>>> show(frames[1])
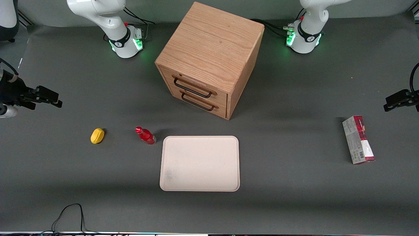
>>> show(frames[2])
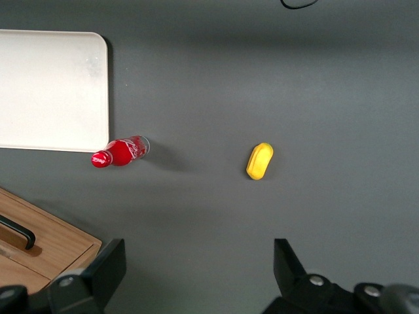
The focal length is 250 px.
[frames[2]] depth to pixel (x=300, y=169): 22.9 inches
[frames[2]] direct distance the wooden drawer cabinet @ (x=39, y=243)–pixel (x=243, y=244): 17.9 inches
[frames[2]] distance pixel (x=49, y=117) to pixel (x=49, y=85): 2.9 inches
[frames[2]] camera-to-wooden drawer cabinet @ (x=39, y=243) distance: 21.0 inches
